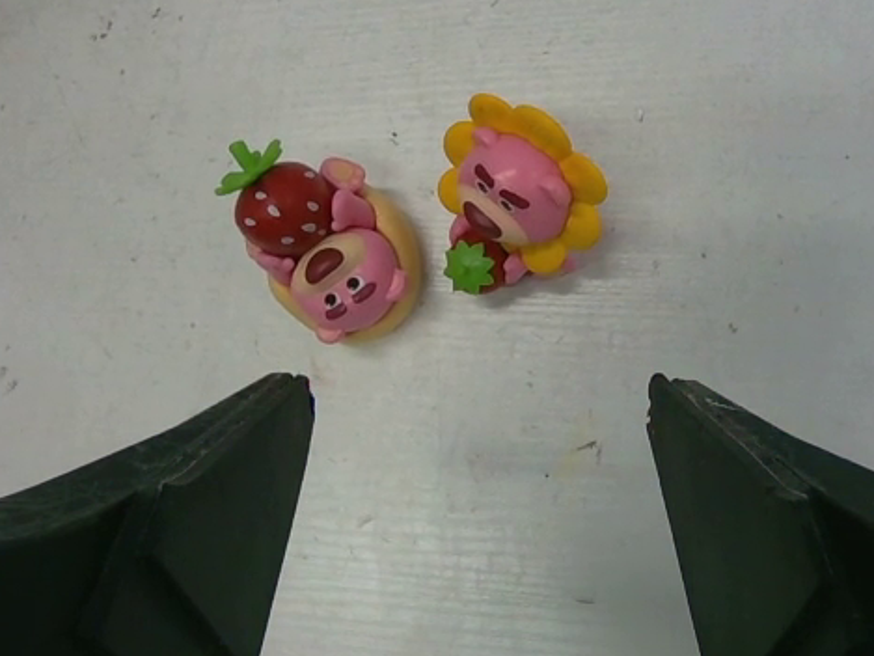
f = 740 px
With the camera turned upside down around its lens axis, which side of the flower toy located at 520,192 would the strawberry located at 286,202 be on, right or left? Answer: right
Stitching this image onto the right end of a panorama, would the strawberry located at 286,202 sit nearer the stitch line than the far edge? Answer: yes
